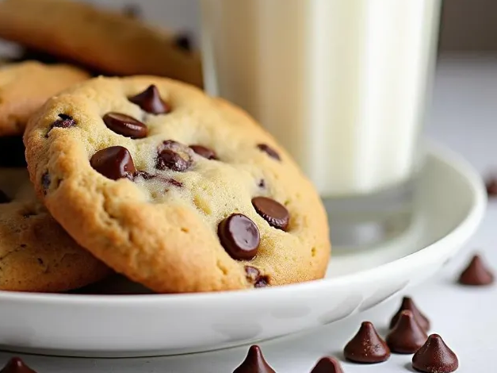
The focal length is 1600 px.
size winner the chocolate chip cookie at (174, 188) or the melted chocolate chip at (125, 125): The chocolate chip cookie
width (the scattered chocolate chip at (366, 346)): 0.01 m
